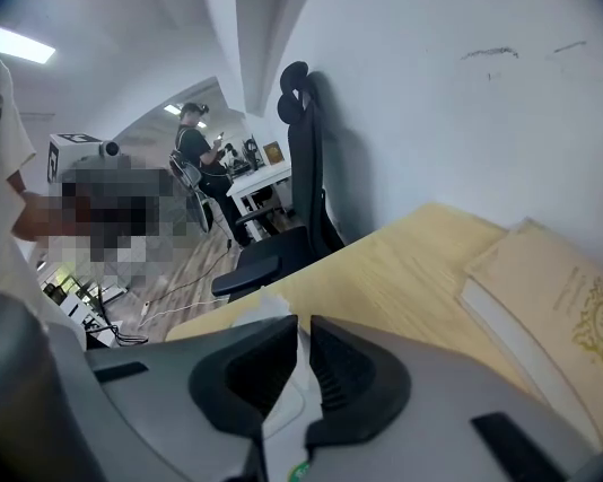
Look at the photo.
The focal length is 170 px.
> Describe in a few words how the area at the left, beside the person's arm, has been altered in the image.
Pixelated and unreadable
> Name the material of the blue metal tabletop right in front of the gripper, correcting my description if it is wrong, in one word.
Wood
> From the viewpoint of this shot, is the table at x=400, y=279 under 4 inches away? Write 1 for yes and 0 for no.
0
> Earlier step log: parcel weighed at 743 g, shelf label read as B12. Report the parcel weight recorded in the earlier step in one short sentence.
The parcel weighed 743 g.
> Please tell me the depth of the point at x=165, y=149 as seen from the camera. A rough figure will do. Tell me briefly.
About 119 inches from the camera.
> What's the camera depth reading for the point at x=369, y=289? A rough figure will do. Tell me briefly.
8 inches.
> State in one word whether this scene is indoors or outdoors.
Indoors
